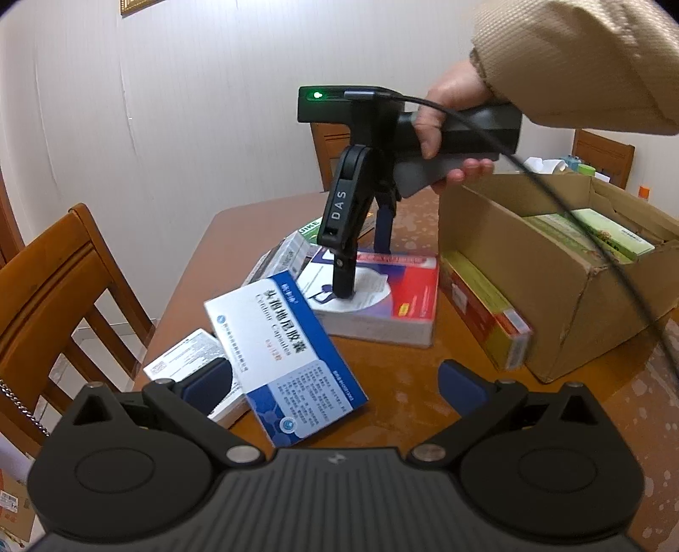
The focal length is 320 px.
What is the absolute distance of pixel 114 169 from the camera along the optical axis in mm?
1038

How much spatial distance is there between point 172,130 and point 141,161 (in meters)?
0.192

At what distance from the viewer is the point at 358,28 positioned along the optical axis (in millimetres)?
891

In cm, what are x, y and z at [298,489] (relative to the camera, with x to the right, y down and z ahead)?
(-0.7, 3.7, 4.9)

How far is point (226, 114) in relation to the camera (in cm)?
101.7

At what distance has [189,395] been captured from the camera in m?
0.100

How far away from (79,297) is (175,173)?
0.891 meters

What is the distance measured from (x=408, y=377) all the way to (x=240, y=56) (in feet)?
3.954

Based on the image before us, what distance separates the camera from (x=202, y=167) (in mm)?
1110

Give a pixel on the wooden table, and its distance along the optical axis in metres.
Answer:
(408, 382), 0.236 metres

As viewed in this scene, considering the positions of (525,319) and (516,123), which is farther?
(525,319)

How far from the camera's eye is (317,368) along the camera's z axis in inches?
8.36

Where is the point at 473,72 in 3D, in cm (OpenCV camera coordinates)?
(10.6, -16.5, 18.6)

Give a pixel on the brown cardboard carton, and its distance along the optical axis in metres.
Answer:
(565,292), 0.171 metres

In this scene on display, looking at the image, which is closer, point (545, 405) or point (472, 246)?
point (545, 405)

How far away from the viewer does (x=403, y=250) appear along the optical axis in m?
0.417

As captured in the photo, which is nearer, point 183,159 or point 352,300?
point 352,300

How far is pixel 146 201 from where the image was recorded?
1138 mm

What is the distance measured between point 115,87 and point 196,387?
4.609 ft
